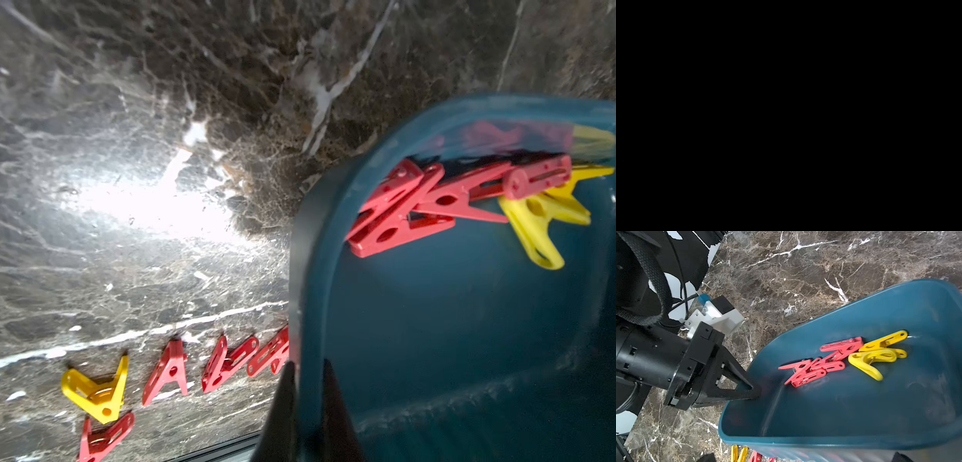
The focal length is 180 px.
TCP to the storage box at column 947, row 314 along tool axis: 9.0 centimeters
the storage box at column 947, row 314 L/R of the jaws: right
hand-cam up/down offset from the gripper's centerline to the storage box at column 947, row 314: up 5.4 centimeters
